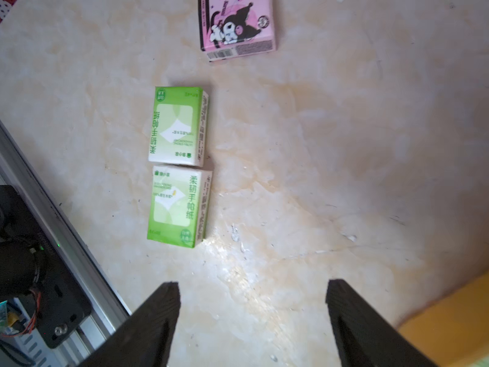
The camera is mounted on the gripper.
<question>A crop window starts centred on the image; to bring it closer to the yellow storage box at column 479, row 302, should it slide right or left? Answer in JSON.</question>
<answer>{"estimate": "right"}</answer>
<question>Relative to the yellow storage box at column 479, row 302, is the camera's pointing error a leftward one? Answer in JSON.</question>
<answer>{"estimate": "yes"}</answer>
